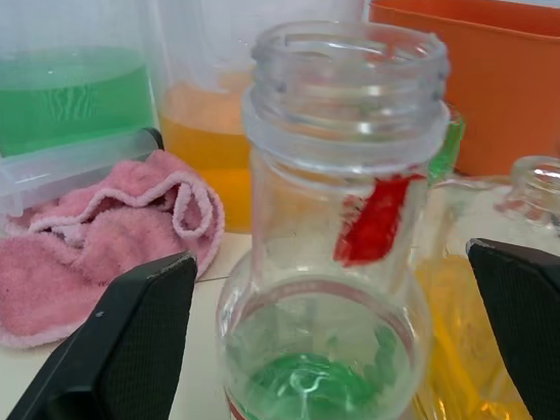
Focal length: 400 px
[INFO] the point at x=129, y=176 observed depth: 0.339 meters.
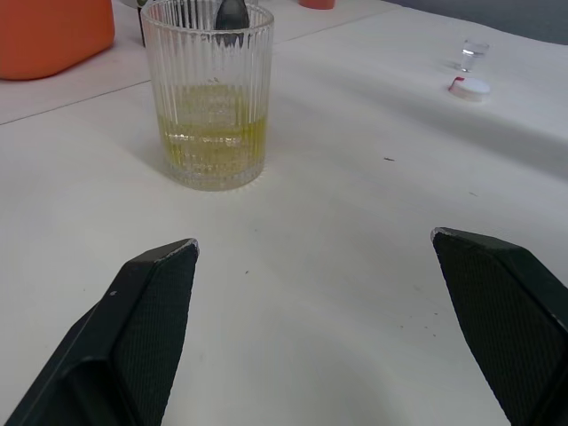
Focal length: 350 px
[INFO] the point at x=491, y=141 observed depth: 0.295 meters.
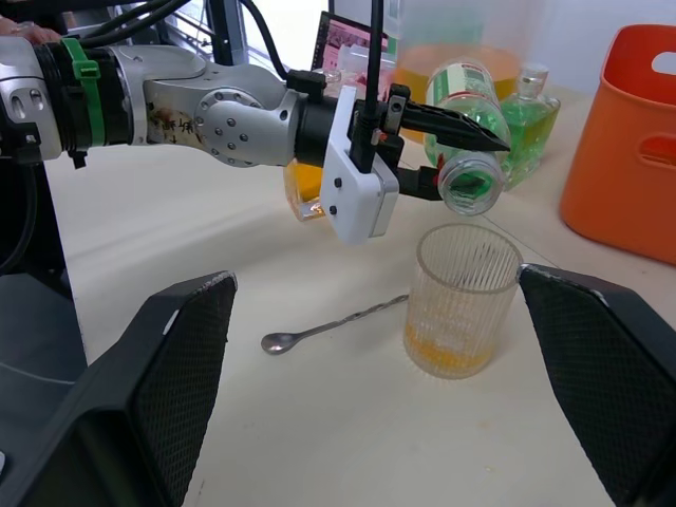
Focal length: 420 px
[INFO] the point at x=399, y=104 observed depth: 0.253 meters.
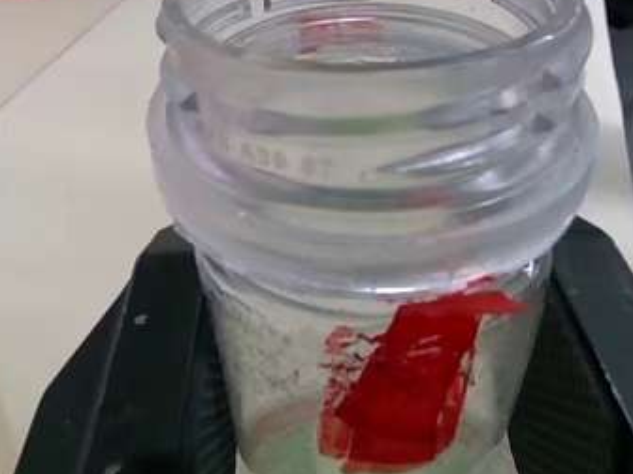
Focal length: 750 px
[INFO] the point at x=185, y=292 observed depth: 0.071 meters.
